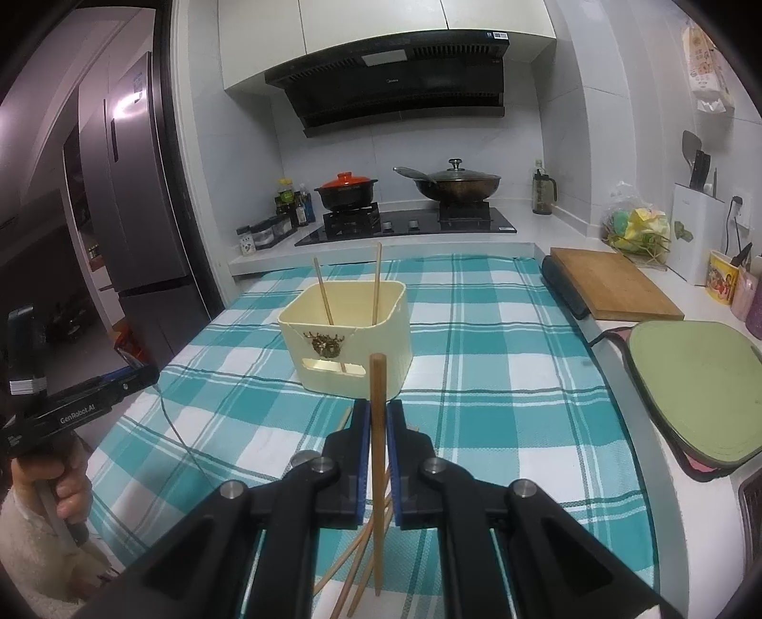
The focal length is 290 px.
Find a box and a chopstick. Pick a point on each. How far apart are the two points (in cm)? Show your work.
Box: at (318, 346), depth ≈ 36.5 cm
Chopstick: at (329, 312), depth ≈ 45.0 cm
Difference across the image ≈ 4.8 cm
Depth difference = 45.0 - 36.5 = 8.5 cm
Distance = sqrt(difference across the image^2 + depth difference^2) = sqrt(4.8^2 + 8.5^2) = 9.8 cm
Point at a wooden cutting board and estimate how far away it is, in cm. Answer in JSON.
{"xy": [612, 286], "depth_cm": 40.4}
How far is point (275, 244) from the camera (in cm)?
106.6
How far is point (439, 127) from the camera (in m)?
1.035
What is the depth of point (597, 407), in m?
0.302
